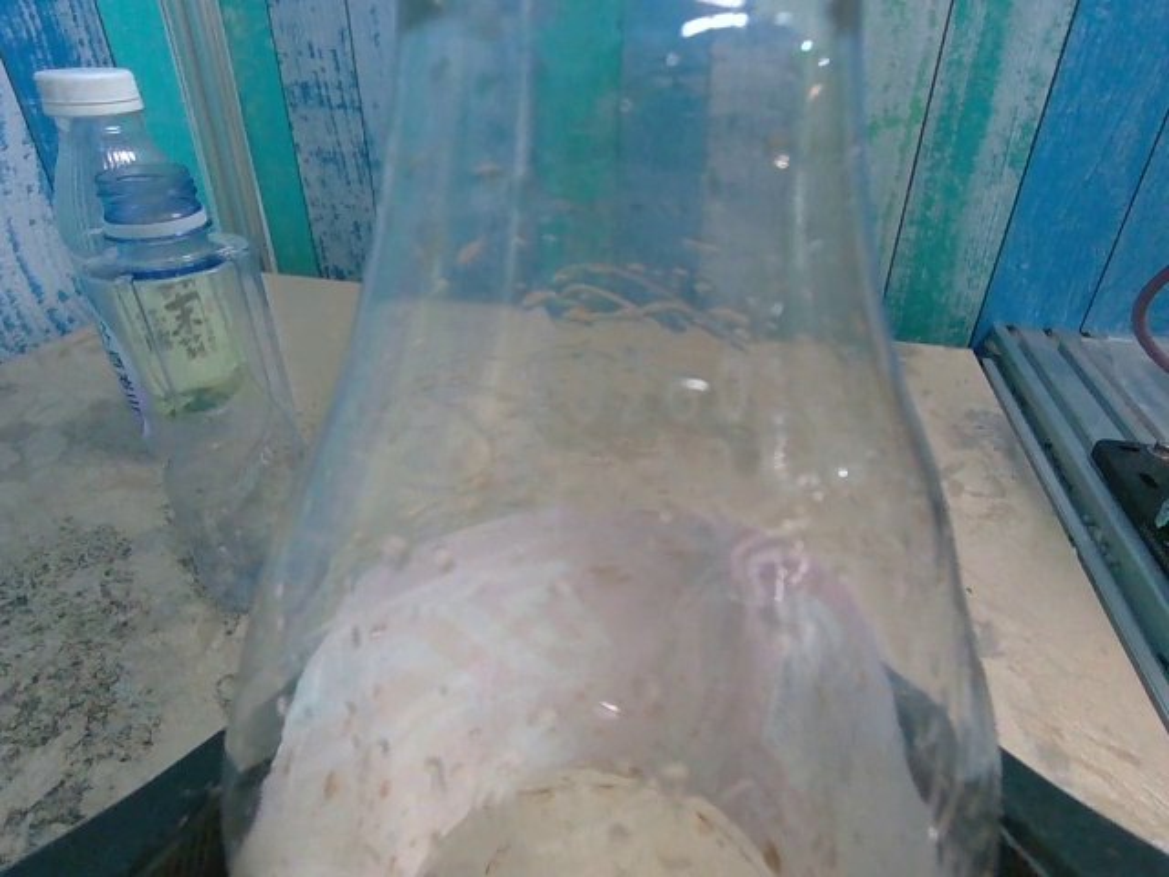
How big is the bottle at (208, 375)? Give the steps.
True size ~ 14.5 cm
Edges: (129, 167), (269, 534)
Size in pixels = sqrt((269 - 129)**2 + (534 - 167)**2) = 393 px
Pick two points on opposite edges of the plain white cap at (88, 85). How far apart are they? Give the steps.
True size ~ 2.1 cm
Edges: (87, 68), (91, 115)
Size in pixels = sqrt((91 - 87)**2 + (115 - 68)**2) = 47 px
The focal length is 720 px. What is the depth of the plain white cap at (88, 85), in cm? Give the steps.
Distance from the camera = focal length * true size / size in pixels = 720 * 2.1 / 47 = 32.2 cm
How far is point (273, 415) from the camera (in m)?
0.276
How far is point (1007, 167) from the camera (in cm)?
55.0
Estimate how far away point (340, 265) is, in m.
0.749
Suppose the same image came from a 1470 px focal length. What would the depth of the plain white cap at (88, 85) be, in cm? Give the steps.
Distance from the camera = focal length * true size / size in pixels = 1470 * 2.1 / 47 = 65.7 cm
